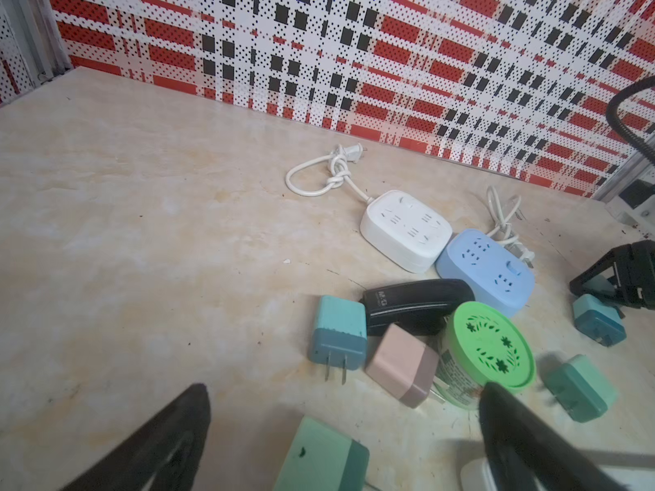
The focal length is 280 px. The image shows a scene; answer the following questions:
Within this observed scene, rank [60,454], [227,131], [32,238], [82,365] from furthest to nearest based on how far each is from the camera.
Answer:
1. [227,131]
2. [32,238]
3. [82,365]
4. [60,454]

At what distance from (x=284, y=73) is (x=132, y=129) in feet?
0.888

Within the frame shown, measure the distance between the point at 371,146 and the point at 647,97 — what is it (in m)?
0.619

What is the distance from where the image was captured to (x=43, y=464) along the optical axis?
15.2 cm

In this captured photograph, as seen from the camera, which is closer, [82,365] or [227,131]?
[82,365]

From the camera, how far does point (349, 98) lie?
542 mm

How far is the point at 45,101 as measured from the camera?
35.8cm

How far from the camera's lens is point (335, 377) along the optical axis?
8.39 inches

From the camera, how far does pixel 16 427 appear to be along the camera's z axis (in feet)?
0.521

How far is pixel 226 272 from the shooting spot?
25.5cm

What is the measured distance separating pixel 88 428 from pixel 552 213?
70.9 cm

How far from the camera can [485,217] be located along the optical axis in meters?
0.448

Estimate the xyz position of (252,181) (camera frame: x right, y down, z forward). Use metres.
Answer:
(-0.093, -0.076, 0.354)

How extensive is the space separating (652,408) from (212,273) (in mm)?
454

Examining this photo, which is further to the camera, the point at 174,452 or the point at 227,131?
the point at 227,131

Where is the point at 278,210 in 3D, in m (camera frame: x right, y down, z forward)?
(-0.056, -0.039, 0.329)

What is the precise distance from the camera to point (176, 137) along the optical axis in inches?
14.82

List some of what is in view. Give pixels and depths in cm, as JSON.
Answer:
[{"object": "light green plug", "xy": [318, 461], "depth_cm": 15.4}]
